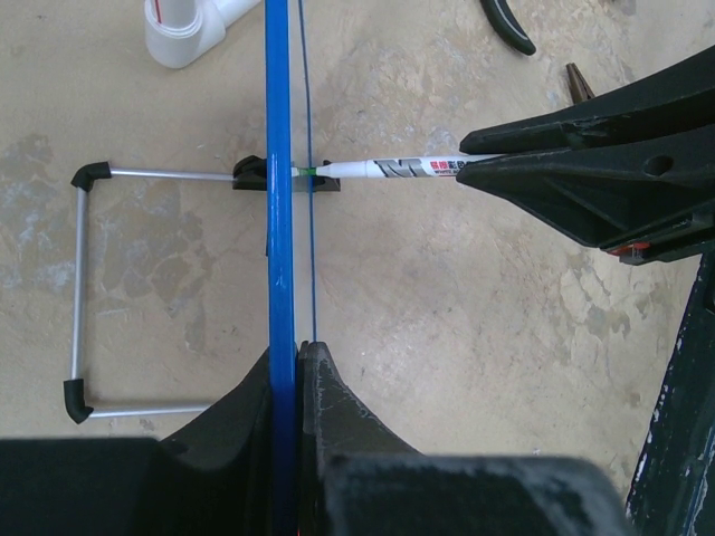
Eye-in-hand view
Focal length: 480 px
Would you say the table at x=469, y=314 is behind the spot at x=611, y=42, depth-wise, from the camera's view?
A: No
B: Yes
A: No
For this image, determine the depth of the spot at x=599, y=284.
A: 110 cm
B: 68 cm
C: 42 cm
C: 42 cm
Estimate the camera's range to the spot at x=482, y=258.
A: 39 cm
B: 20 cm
A: 39 cm
